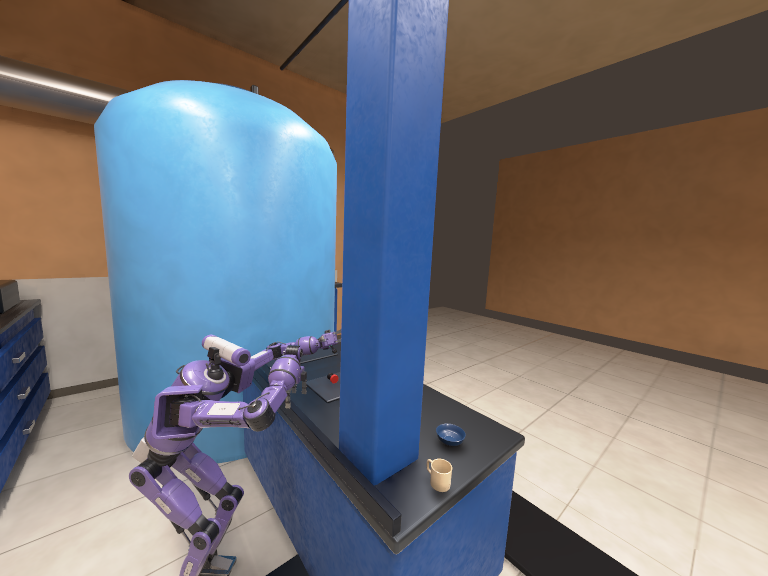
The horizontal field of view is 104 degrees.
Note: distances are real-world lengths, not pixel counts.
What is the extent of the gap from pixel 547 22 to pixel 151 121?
406.3 centimetres

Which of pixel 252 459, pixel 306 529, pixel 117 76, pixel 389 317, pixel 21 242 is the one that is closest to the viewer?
pixel 389 317

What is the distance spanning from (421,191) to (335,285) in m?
2.388

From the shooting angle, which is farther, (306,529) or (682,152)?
(682,152)

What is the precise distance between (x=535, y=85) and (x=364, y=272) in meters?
5.189

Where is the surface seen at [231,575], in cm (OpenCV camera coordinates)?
(-85.8, 161.7, 167.9)

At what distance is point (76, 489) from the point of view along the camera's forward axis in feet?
7.188

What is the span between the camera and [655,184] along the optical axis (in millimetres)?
6113

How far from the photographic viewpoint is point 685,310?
589.6cm

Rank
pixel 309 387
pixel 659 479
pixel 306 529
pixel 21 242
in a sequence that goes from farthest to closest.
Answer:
pixel 21 242
pixel 659 479
pixel 309 387
pixel 306 529

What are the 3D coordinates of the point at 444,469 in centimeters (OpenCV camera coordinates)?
(25.7, 77.1, 126.9)

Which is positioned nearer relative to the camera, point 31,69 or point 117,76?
point 31,69

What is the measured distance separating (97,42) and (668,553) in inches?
261.93

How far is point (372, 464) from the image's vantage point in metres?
1.214

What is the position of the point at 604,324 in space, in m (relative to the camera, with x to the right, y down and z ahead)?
(5.119, 0.847, 6.932)

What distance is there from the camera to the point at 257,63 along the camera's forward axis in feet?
13.767

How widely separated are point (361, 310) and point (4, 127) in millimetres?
4283

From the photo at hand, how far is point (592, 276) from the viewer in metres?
7.053

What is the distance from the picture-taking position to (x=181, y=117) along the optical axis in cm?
207.2

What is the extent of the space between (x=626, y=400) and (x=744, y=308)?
3.748 m

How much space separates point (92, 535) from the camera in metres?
1.866

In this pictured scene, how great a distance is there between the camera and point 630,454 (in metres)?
2.837

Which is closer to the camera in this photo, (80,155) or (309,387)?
(309,387)
